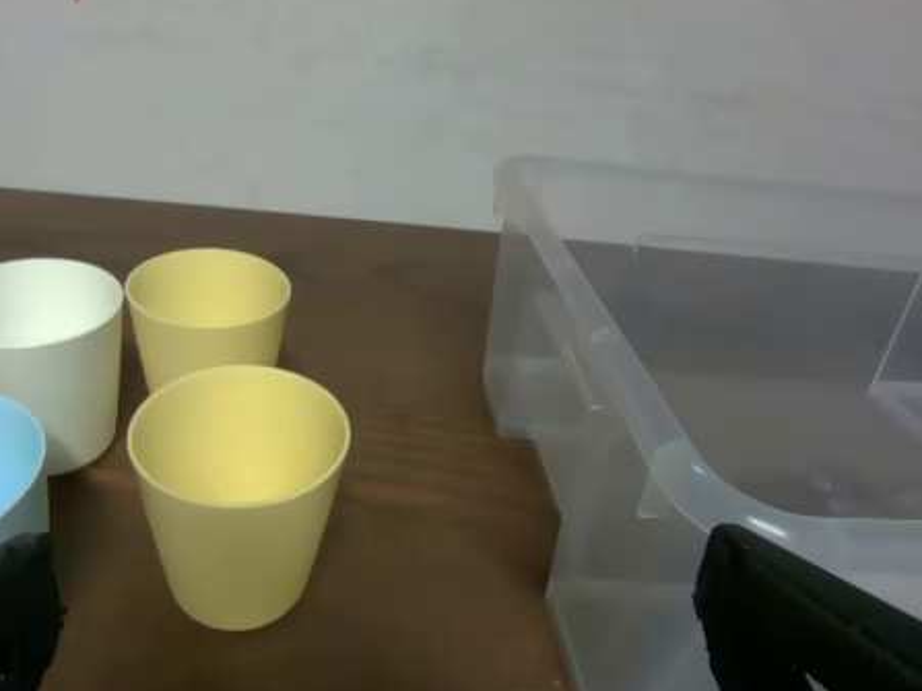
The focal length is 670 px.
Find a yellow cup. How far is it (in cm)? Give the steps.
Pixel: (240, 436)
Endpoints: (218, 368), (288, 607)
Size in the image = √((288 − 218)² + (607 − 368)²) = 249 px
Physical size ≈ 9.8 cm
Distance = focal length × physical size / size in the image = 670 × 9.8 / 249 = 26.4 cm
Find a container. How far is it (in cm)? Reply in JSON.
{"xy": [753, 357], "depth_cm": 44.6}
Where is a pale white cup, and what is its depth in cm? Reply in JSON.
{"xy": [27, 314], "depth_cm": 32.5}
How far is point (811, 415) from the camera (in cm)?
41.9
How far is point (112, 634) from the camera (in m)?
0.254
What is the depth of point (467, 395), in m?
0.408
